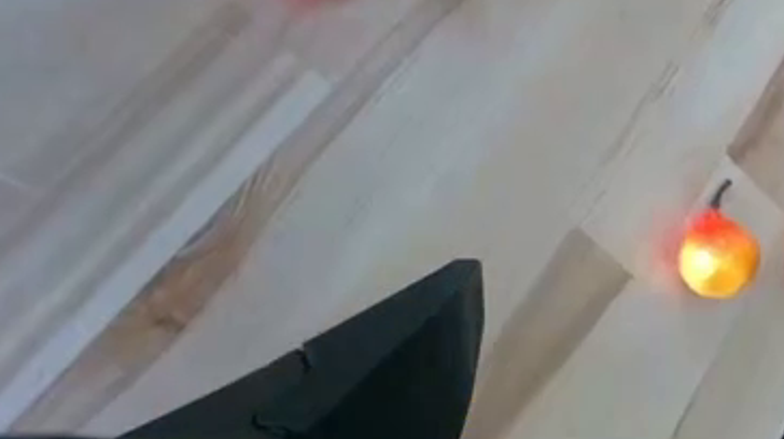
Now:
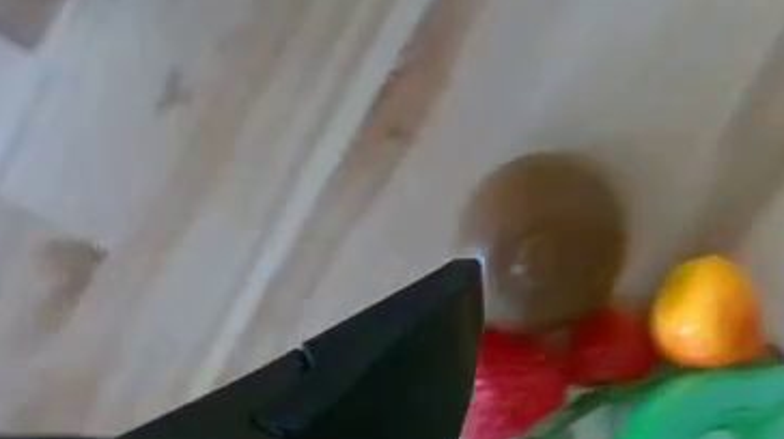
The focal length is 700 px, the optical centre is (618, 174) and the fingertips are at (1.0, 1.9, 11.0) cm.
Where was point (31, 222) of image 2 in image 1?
out of view
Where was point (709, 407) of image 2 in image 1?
out of view
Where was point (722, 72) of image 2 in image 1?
[499, 290]
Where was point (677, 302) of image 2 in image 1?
out of view
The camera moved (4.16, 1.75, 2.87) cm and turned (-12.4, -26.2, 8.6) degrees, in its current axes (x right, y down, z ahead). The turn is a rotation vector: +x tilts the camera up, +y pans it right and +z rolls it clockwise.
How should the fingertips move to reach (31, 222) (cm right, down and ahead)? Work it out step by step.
In image 1: out of view, so can't triangulate
Depth ≈ 19.5 cm
Right of the camera ≈ -16.6 cm
Down from the camera ≈ 1.4 cm
From the fingertips = (right, down, depth) - fingertips = (-16.6, 1.4, 19.5) - (1.0, 1.9, 11.0) = (-17.6, -0.5, 8.5) cm
If I closed now, would that point be between the fingertips? no
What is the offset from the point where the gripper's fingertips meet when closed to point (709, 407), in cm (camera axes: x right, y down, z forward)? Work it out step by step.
In image 1: out of view, so can't triangulate
Depth ≈ 18.9 cm
Right of the camera = (x - centre x) * depth / focal length = (709 - 618) * 18.9 / 700 = 2.5 cm
Down from the camera = (y - centre y) * depth / focal length = (407 - 174) * 18.9 / 700 = 6.3 cm
From the fingertips = (right, down, depth) - fingertips = (2.5, 6.3, 18.9) - (1.0, 1.9, 11.0) = (1.5, 4.4, 7.9) cm
If I closed now, would that point be between the fingertips? no
